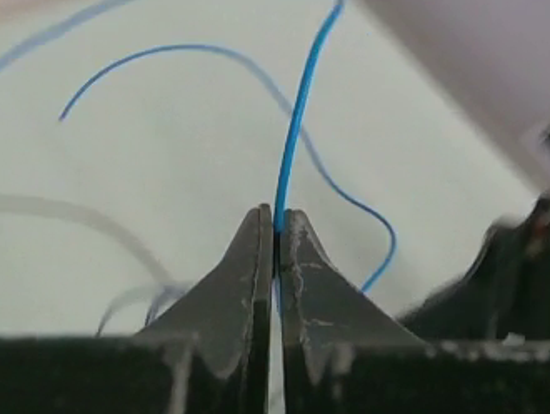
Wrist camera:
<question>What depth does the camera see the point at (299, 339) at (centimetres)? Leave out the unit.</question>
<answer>7.7</answer>
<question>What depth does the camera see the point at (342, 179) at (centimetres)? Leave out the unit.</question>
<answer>67.7</answer>
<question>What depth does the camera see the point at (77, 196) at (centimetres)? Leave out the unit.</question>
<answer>57.7</answer>
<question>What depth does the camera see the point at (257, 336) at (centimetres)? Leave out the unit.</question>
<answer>8.0</answer>
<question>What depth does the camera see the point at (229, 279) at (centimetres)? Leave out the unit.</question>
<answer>10.1</answer>
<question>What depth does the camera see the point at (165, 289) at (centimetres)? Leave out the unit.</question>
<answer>56.1</answer>
